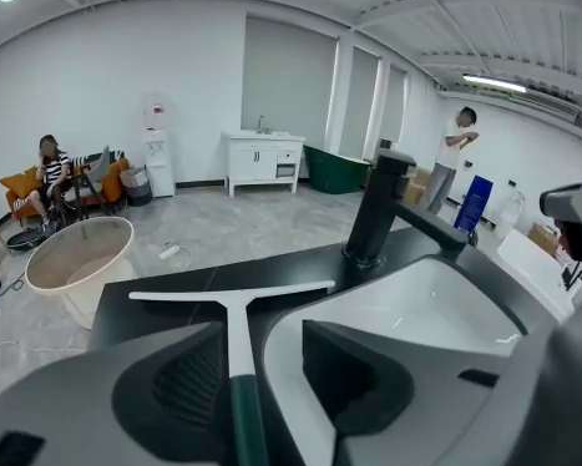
How far off is the squeegee at 233,335 from whoever took this picture in m? Not visible? Then just say n/a.
0.14 metres.

Camera-to-surface at 295,168 range in m?
2.51 metres.

